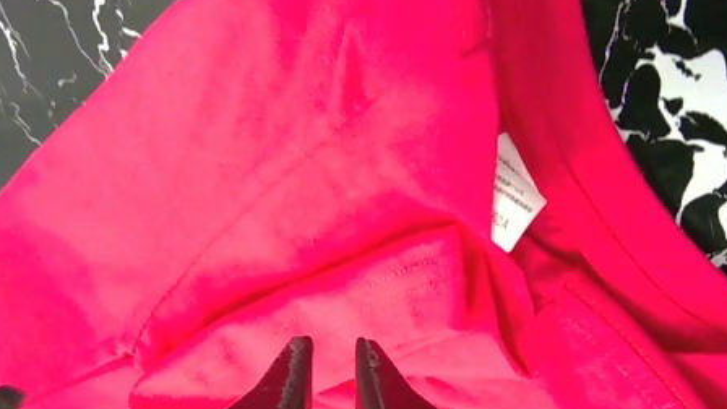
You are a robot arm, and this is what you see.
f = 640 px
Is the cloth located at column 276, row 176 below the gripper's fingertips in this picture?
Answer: No.
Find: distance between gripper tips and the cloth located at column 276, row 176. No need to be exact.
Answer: Estimated at 0.09 m.
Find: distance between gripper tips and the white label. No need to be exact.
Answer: Estimated at 0.07 m.
